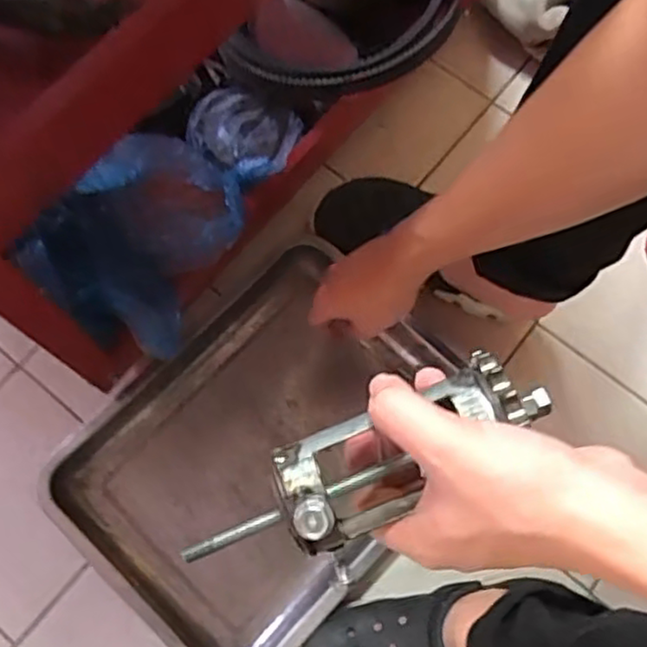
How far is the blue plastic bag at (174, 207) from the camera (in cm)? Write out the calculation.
Edges: (240, 88), (95, 341)
Actual span ~ 27.4 cm
Span in pixels = sqrt((240 - 95)**2 + (341 - 88)**2) = 292 px
Focal length ~ 690 px
Depth = focal length * actual span / span in pixels = 690 * 27.4 / 292 = 64.7 cm
